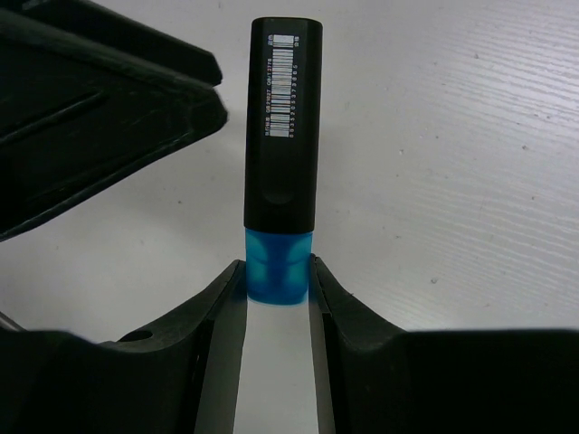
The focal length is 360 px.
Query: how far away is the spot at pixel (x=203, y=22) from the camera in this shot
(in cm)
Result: The spot at pixel (x=203, y=22) sits about 25.7 cm away.
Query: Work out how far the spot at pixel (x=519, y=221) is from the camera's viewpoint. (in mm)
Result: I'd say 198 mm.
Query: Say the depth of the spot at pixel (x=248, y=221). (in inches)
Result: Roughly 5.3 in from the viewpoint.
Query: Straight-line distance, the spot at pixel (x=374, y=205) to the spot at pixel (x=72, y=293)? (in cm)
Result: approx 30.8 cm
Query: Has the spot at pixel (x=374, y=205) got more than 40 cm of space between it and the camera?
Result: No
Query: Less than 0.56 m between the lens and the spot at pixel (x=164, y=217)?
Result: Yes
